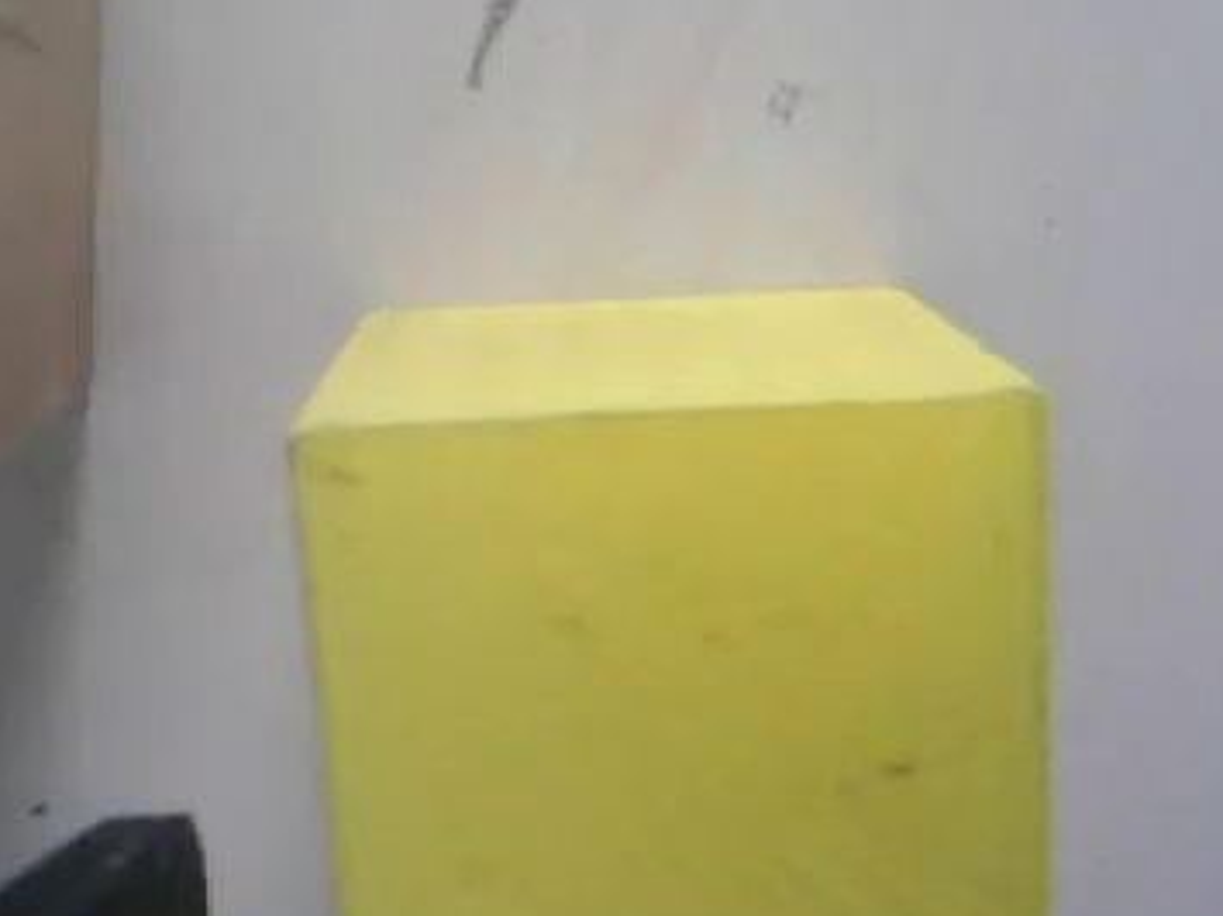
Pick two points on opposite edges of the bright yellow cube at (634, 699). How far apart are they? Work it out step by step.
Actual size: about 5.8 cm
Edge pixels: (326, 721), (1044, 670)
Size in the image = sqrt((1044 - 326)^2 + (721 - 670)^2) = 720 px
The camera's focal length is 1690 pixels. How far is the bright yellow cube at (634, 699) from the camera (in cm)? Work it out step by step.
Distance = focal length * actual size / size in the image = 1690 * 5.8 / 720 = 13.6 cm
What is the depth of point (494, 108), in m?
0.184
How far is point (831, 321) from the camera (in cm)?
17.3
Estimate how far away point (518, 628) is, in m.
0.134
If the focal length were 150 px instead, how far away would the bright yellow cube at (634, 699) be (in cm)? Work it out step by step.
Distance = focal length * actual size / size in the image = 150 * 5.8 / 720 = 1.2 cm
